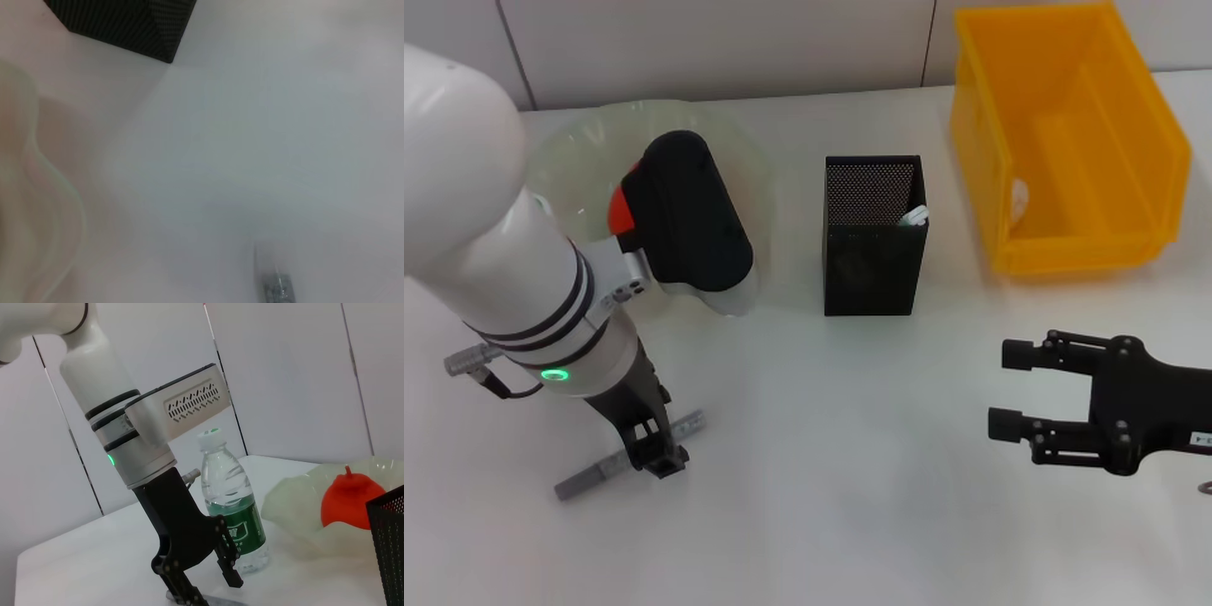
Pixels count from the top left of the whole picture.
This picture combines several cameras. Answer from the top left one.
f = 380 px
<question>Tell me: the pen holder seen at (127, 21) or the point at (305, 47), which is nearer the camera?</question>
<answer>the pen holder seen at (127, 21)</answer>
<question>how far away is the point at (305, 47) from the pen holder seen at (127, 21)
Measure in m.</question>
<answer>0.102 m</answer>
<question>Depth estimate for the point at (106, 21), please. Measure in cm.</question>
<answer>20.2 cm</answer>
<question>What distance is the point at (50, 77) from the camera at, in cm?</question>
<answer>23.6 cm</answer>
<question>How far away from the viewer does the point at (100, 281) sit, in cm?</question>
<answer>21.0 cm</answer>
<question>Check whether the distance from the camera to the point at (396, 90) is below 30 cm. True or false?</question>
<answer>true</answer>
